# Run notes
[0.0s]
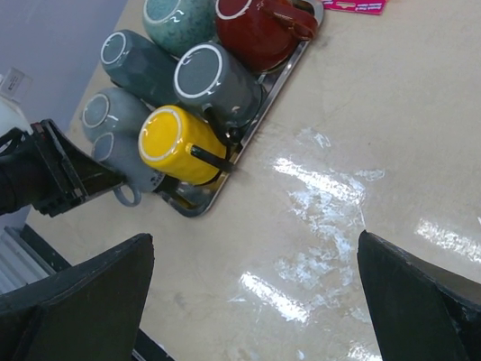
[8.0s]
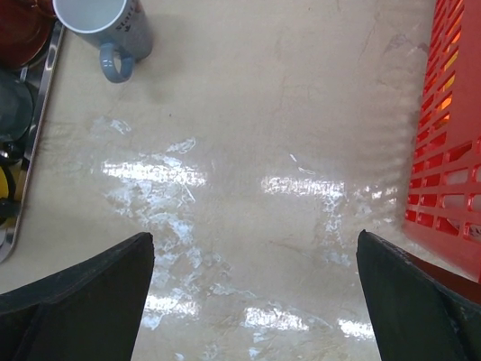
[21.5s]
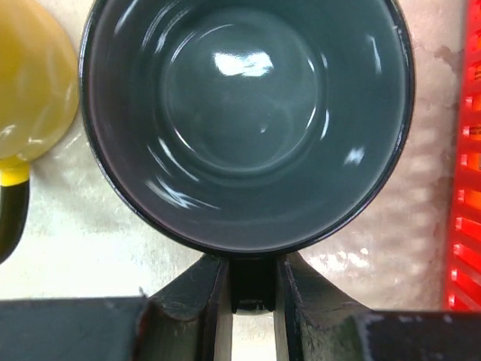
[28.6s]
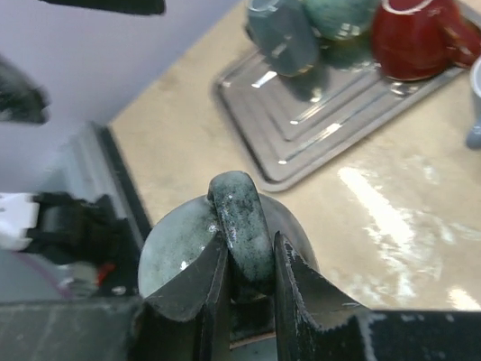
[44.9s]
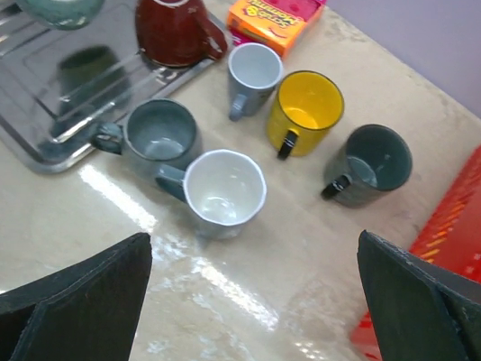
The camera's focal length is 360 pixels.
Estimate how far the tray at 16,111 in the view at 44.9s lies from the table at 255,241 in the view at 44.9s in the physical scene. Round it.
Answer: 36cm
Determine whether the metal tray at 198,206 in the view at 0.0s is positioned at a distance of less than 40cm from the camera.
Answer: No
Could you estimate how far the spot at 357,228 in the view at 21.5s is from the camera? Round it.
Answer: 20cm
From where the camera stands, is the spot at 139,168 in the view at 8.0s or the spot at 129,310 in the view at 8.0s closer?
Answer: The spot at 129,310 in the view at 8.0s
